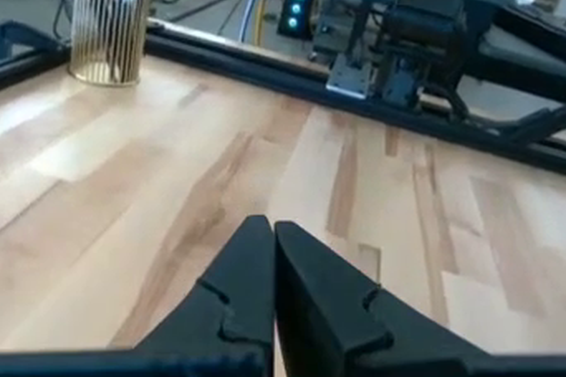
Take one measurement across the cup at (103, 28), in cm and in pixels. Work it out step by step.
True size ~ 7.6 cm
Opposite edges: (71, 25), (145, 34)
Apparent size = sqrt((145 - 71)**2 + (34 - 25)**2) = 75 px
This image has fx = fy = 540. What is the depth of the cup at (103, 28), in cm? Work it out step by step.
Distance = focal length * true size / apparent size = 540 * 7.6 / 75 = 54.7 cm
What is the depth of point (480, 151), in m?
0.614
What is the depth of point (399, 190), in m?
0.483
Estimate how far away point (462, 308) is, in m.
0.346
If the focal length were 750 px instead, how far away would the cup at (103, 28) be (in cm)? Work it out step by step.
Distance = focal length * true size / apparent size = 750 * 7.6 / 75 = 76.0 cm
